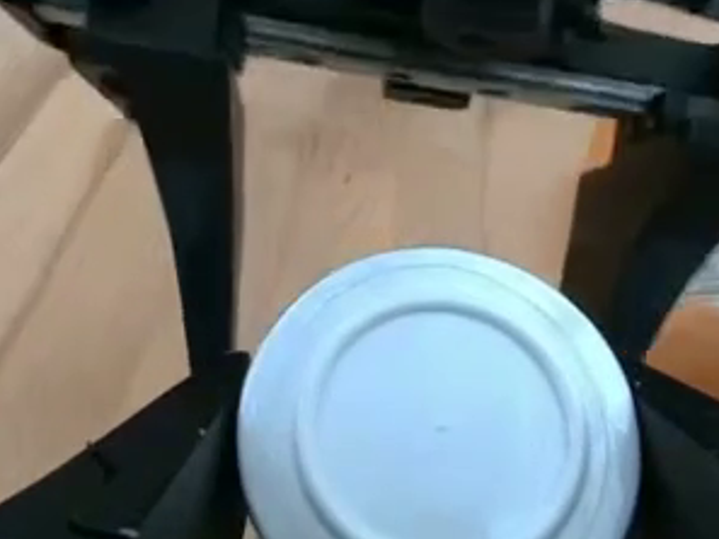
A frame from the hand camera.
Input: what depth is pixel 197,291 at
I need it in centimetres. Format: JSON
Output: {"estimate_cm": 15.3}
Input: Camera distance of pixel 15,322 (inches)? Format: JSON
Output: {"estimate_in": 11.9}
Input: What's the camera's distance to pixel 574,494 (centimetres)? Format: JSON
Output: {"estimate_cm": 8.1}
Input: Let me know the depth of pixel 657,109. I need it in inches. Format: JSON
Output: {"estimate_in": 6.2}
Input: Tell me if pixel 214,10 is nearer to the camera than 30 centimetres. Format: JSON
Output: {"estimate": true}
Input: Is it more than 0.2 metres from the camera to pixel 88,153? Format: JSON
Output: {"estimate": true}
